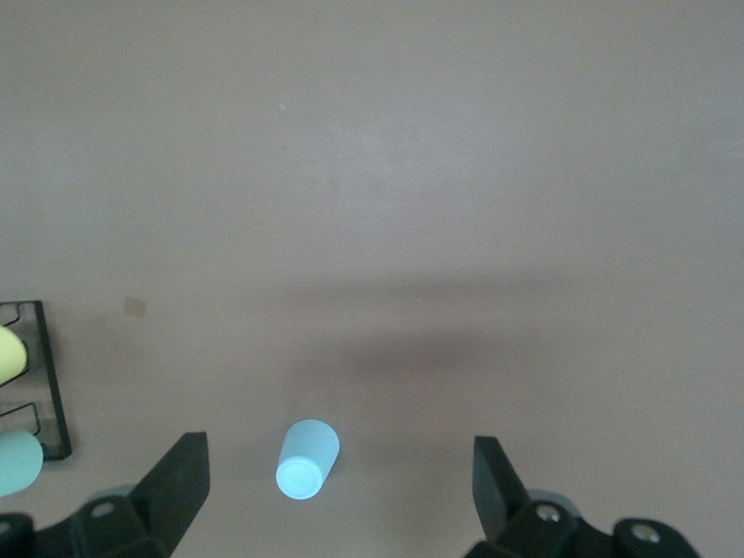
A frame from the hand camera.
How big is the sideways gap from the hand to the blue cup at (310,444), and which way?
66 millimetres to the left
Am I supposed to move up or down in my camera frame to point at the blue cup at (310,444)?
down
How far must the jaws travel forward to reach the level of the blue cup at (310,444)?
around 382 millimetres
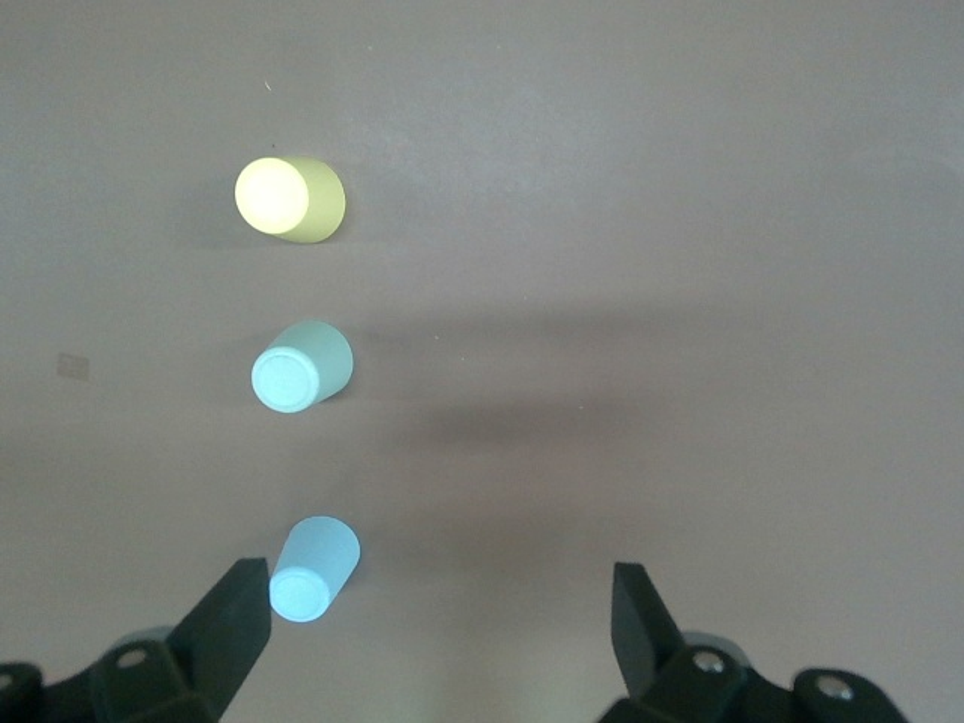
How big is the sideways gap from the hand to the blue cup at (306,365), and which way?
132 millimetres to the left
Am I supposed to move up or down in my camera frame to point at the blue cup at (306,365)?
up
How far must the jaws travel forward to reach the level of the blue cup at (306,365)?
around 315 millimetres
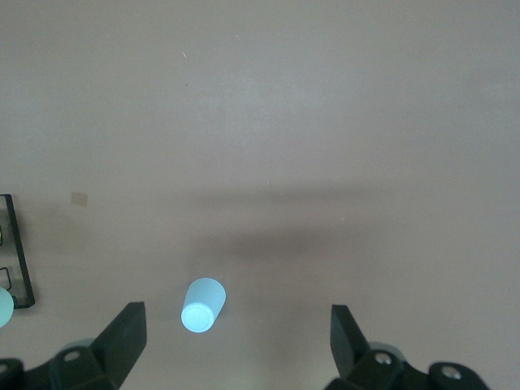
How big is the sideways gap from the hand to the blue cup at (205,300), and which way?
85 millimetres to the left
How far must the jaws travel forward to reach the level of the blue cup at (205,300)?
around 368 millimetres
